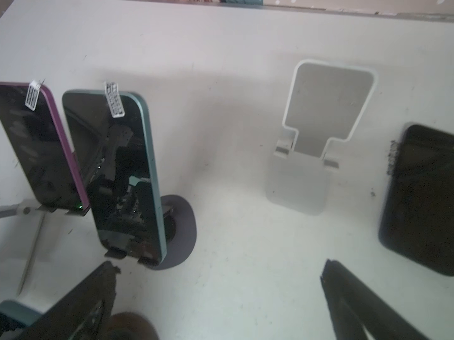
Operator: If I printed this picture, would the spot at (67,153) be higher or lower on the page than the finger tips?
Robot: Higher.
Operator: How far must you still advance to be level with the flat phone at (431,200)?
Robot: Around 12.6 centimeters.
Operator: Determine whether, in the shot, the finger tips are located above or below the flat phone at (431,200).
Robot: Below.
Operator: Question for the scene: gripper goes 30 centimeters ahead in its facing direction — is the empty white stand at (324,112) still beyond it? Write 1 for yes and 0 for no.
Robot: 0
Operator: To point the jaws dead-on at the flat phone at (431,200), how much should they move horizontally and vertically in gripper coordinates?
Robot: 23.1 centimeters to the right / 6.2 centimeters down.
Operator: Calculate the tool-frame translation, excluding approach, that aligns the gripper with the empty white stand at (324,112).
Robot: 9.6 centimeters to the right / 3.0 centimeters up.
